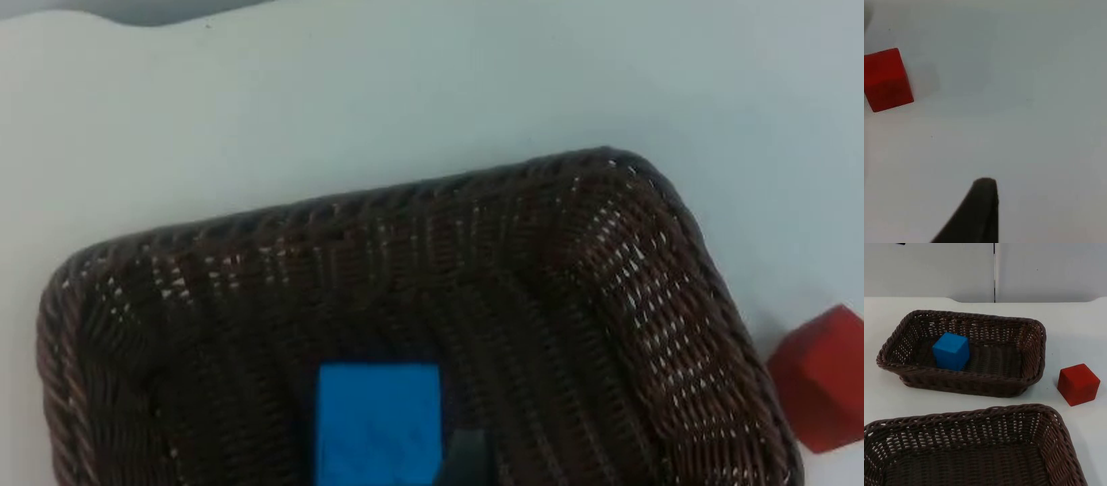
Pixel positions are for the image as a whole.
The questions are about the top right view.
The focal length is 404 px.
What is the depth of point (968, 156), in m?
0.45
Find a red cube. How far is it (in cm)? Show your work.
Pixel: (885, 79)
Endpoints: (877, 53), (892, 107)
Size in pixels = √((892 - 877)² + (107 - 53)²) = 56 px
Physical size ≈ 6.7 cm
Depth = focal length · physical size / size in pixels = 404 · 6.7 / 56 = 48.3 cm
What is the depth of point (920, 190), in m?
0.42
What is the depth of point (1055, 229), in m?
0.39
